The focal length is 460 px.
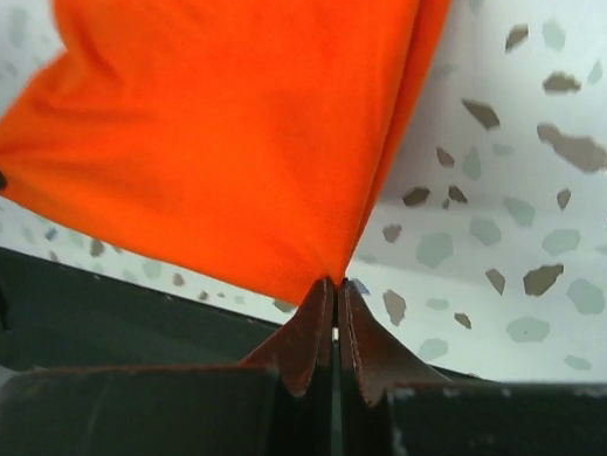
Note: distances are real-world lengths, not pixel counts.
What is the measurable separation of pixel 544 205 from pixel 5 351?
1.534ft

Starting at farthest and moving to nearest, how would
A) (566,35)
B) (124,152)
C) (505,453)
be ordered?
(124,152) → (566,35) → (505,453)

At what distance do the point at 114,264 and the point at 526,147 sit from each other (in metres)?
0.276

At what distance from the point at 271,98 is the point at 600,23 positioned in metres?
0.133

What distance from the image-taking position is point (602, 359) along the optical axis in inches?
7.80

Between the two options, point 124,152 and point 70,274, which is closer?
point 124,152

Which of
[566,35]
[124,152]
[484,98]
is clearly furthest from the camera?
[124,152]

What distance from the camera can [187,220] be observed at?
0.229 m

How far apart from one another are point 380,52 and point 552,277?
0.123 meters

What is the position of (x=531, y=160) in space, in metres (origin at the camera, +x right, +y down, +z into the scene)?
(0.095, -0.028, 0.185)

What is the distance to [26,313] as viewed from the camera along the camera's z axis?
403mm

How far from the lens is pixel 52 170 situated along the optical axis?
0.787 ft

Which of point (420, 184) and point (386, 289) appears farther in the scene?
point (386, 289)

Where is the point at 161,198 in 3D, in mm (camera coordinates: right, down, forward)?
(-69, -15, 232)

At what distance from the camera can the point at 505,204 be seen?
0.642 feet

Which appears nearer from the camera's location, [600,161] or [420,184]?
[600,161]

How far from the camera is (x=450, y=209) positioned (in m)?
0.208

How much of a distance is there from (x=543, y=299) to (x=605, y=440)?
0.642 feet

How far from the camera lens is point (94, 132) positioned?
24.0cm

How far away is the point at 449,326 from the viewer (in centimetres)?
22.9

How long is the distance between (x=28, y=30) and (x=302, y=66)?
7.63 inches

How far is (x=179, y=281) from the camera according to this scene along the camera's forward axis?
30.8 centimetres

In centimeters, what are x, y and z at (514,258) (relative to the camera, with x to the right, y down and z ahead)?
(9.6, 1.4, 20.2)
